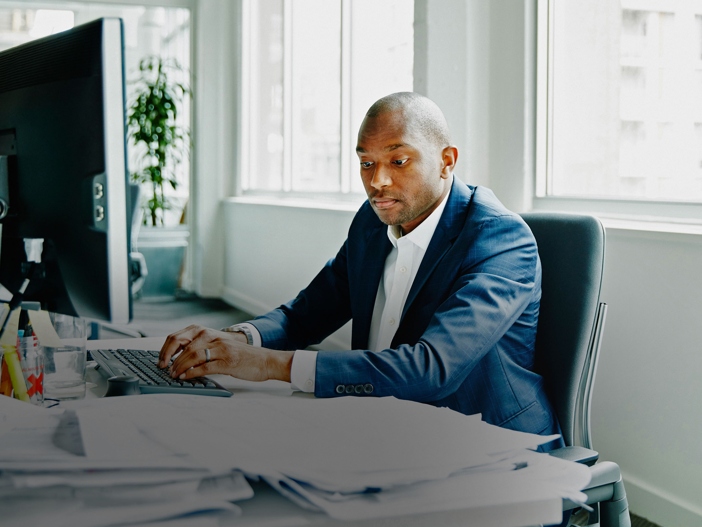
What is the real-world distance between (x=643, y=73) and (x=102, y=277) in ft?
6.20

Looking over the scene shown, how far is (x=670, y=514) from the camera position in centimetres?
203

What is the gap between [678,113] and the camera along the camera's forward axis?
2182 millimetres

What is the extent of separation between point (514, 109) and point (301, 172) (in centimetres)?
270

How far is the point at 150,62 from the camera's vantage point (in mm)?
6345

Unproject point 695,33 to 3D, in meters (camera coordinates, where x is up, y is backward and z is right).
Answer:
(0.68, -2.09, 1.01)

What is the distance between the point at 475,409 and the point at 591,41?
5.56 ft

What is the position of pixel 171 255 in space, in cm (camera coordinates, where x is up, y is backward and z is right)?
(7, -624, -151)

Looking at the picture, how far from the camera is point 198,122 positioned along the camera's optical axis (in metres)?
6.38

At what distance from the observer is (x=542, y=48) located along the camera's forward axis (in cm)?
262

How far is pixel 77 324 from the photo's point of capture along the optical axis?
1340mm

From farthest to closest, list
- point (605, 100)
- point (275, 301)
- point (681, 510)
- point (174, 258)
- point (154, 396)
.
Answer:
point (174, 258), point (275, 301), point (605, 100), point (681, 510), point (154, 396)

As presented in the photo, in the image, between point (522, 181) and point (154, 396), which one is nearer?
point (154, 396)

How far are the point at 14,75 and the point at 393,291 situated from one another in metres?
0.81

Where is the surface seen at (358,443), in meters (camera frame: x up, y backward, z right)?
(-0.18, -0.76, 0.01)

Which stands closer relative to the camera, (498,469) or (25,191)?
(498,469)

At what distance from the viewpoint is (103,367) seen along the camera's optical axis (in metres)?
1.20

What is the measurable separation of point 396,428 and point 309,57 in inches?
176

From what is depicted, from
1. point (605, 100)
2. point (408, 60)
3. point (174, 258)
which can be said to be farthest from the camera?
point (174, 258)

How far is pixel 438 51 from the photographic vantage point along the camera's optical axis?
9.41ft

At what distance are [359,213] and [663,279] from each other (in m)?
0.94

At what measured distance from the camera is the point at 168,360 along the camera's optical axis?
3.87ft

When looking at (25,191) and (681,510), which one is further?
(681,510)
